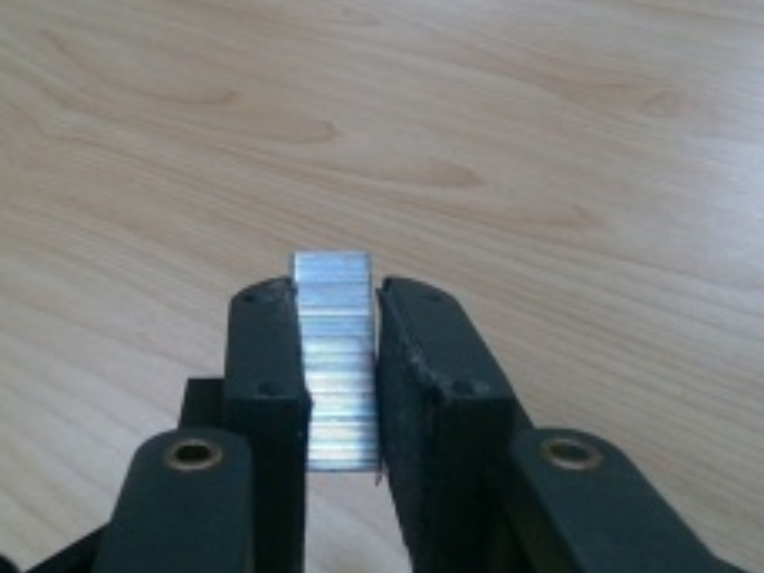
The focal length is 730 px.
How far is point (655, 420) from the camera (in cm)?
16.9
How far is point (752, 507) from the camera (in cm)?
15.5
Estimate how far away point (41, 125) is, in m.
0.262
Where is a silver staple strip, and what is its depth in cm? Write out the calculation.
Location: (326, 276)
Edges: (330, 254), (342, 471)
Size in the image = √((342 - 330)² + (471 - 254)²) = 217 px
Real size ≈ 2.9 cm
Distance from the camera = focal length · real size / size in the image = 730 · 2.9 / 217 = 9.8 cm
